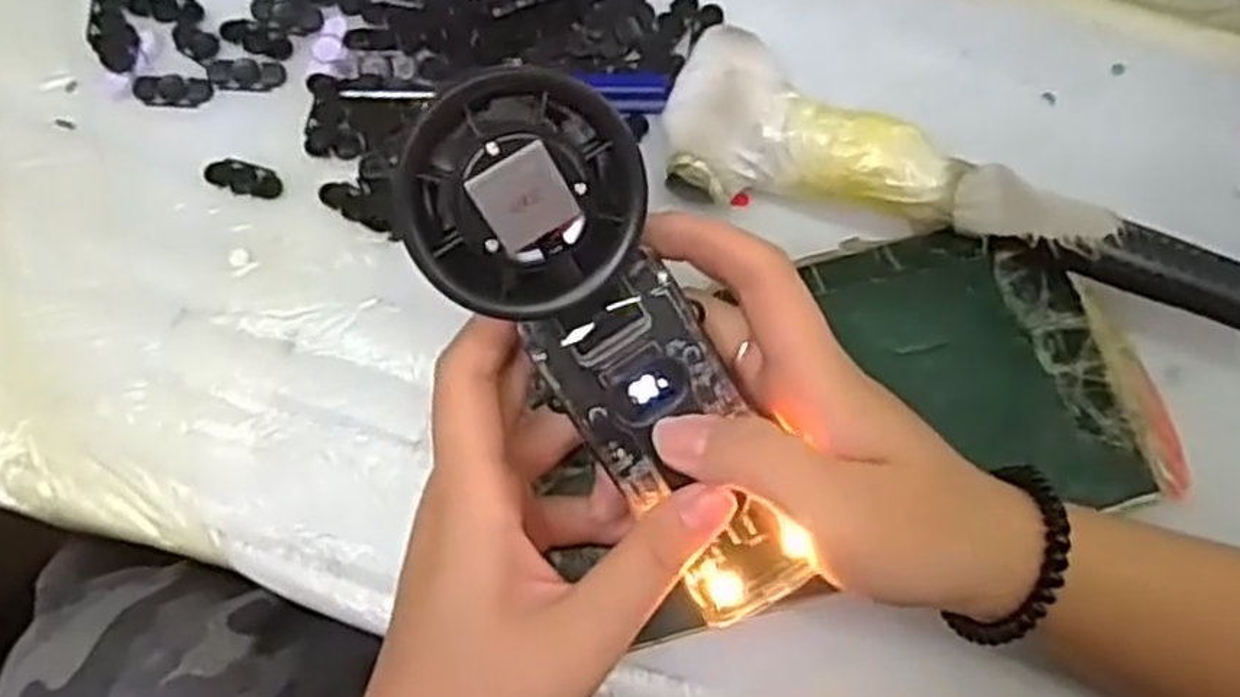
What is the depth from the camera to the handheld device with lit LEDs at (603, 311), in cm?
25.0
